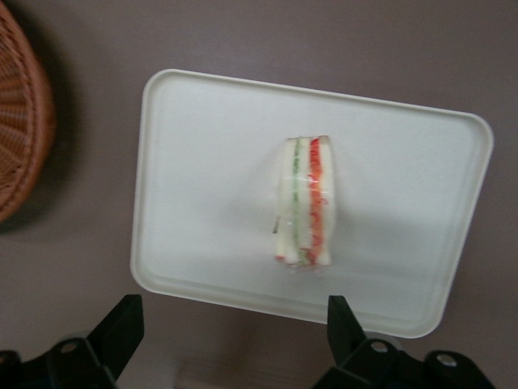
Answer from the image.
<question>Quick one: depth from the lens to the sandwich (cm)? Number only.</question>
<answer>33.9</answer>
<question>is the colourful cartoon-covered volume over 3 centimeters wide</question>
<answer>not in view</answer>
